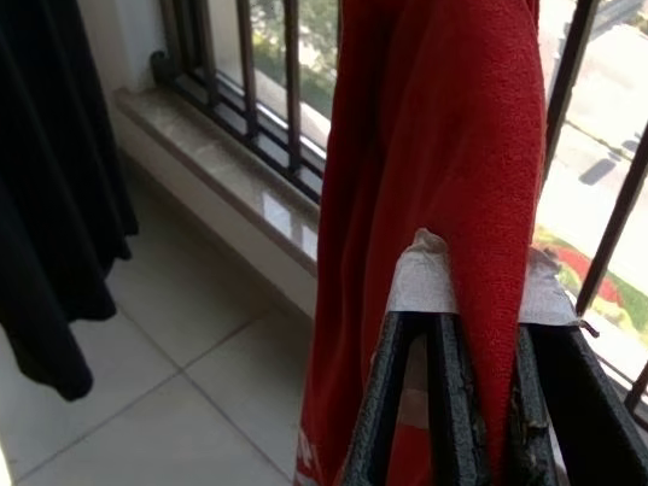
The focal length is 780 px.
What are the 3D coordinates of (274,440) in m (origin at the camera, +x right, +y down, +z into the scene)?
(-0.092, 0.386, 1.515)

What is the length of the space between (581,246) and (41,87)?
2.345ft

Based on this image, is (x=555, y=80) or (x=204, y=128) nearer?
(x=555, y=80)

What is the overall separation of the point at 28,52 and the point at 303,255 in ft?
2.304

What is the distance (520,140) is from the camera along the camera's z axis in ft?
0.395

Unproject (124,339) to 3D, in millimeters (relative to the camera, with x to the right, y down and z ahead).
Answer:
(-418, 208, 1708)

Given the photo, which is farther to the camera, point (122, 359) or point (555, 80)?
point (122, 359)

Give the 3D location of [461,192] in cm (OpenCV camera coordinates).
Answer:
(2.1, -0.8, 11.9)

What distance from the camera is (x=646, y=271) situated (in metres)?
1.008

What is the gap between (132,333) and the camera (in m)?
1.720

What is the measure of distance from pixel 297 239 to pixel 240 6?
0.427 m

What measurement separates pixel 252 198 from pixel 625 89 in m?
0.841

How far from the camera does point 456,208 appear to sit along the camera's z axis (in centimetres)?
11.8

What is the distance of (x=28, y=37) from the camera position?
2.773 feet

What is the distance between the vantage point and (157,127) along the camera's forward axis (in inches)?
67.62

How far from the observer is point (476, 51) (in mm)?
130

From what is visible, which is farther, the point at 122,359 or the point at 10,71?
the point at 122,359

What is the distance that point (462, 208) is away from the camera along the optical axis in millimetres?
117

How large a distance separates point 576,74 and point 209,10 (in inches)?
33.28

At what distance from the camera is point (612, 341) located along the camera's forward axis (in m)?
1.125

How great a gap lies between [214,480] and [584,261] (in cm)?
80.5
